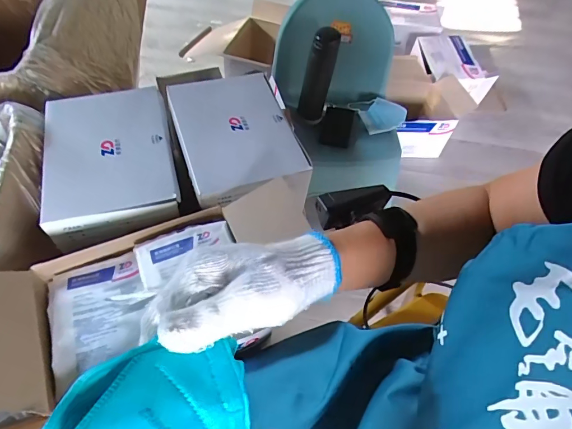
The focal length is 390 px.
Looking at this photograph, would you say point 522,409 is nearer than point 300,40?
Yes

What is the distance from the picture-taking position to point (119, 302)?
514 mm

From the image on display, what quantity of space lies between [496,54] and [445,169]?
82.2 cm

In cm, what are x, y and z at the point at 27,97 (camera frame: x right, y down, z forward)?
(-46.3, -20.9, 69.4)

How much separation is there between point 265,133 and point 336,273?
44.3 cm

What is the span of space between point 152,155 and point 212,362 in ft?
1.555

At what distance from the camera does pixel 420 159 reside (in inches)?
57.21

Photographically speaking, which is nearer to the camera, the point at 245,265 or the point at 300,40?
the point at 245,265

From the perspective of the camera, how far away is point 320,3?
1003mm

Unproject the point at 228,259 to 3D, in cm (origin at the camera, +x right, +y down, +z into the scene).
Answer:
(-3.9, 3.0, 26.1)

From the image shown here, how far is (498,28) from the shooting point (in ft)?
7.110

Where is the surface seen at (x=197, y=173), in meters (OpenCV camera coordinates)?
(-0.147, -0.069, 0.647)

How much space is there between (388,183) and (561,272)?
0.879 metres

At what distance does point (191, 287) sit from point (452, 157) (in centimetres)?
149.9

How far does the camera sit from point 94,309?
0.508 metres

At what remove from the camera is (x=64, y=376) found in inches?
18.39

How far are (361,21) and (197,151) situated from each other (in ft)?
2.194

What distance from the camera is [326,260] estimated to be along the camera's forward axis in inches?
11.48

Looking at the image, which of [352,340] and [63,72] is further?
[63,72]

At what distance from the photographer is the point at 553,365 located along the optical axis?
196mm

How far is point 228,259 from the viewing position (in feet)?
0.856

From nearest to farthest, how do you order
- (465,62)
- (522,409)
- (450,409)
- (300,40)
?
(522,409) → (450,409) → (300,40) → (465,62)

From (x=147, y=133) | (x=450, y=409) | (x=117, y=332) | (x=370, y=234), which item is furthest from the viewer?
(x=147, y=133)
